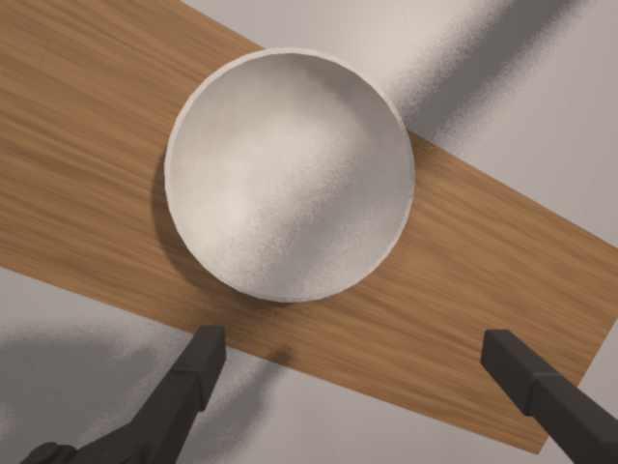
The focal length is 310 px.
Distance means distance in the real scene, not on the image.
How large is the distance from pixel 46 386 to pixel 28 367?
1.8 centimetres

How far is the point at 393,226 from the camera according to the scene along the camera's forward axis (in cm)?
20.6

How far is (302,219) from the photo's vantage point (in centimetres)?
22.5

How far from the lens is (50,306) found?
215 millimetres

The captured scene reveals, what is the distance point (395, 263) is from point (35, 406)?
0.28 meters

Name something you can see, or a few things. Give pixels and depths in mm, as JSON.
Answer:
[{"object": "bowl", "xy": [290, 174], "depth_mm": 219}]

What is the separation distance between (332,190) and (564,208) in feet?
0.65

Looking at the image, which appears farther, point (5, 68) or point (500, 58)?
point (500, 58)

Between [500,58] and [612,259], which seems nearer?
[500,58]

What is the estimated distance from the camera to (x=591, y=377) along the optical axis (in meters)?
0.29

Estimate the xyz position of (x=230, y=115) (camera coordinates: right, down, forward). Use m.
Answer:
(-0.049, -0.073, 0.197)

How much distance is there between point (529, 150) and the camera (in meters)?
0.25

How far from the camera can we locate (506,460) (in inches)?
11.65

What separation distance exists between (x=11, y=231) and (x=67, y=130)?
75mm

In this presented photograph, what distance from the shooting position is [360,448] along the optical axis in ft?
0.89

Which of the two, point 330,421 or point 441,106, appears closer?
point 441,106

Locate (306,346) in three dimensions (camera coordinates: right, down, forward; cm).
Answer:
(-0.2, 9.0, 24.6)

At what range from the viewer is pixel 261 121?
0.683 ft
